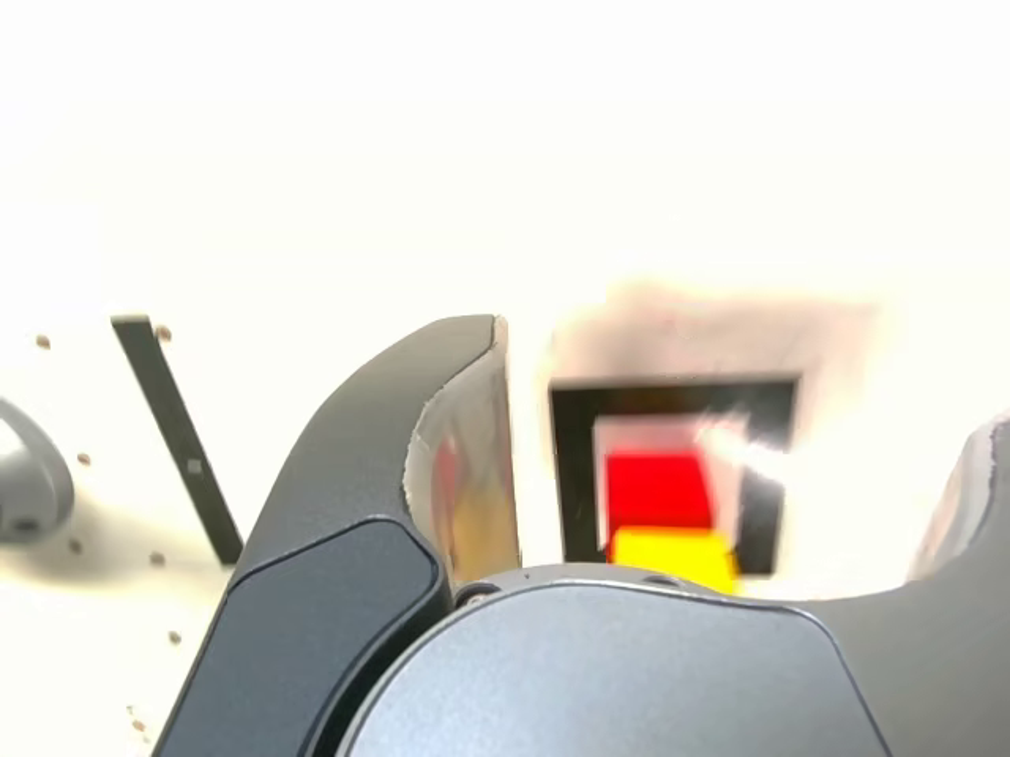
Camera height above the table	223 millimetres
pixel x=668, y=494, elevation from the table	27 millimetres
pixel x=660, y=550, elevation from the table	50 millimetres
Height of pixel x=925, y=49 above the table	0 millimetres
